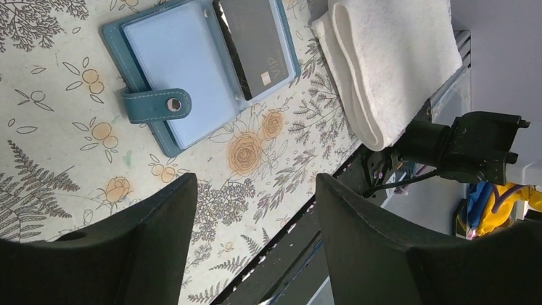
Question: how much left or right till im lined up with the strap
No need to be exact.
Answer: left 71 millimeters

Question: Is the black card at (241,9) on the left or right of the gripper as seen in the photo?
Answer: left

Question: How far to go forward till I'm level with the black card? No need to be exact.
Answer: 158 millimeters

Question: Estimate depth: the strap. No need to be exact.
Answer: 213 millimeters

